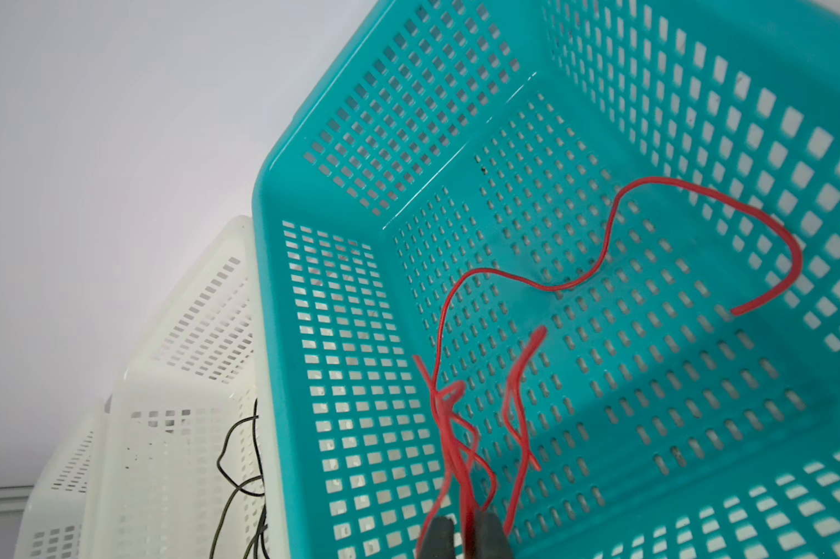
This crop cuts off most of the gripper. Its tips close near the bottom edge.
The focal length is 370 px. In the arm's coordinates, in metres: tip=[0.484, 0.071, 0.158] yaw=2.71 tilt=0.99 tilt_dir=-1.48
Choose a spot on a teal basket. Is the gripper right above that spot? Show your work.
Teal basket: at (759, 509)
Going straight down, the gripper lands at: (609, 495)
Offset right in the image ~ 0.063 m
Offset up in the image ~ 0.000 m
Image right, in the arm's axes = (cos(yaw), sin(yaw)) = (cos(2.71), sin(2.71)) = (-0.908, 0.418)
Image up, in the arm's axes = (-sin(yaw), cos(yaw)) = (-0.418, -0.908)
Move = offset right * image right + offset up * image up = 0.063 * (-0.908, 0.418) + 0.000 * (-0.418, -0.908) = (-0.057, 0.026) m
New position = tip + move = (0.484, 0.071) + (-0.057, 0.026) = (0.427, 0.097) m
Distance to move = sqrt((-0.057)**2 + 0.026**2) = 0.063 m
Lined up (within 0.02 m)? 0.063 >= 0.02, so no
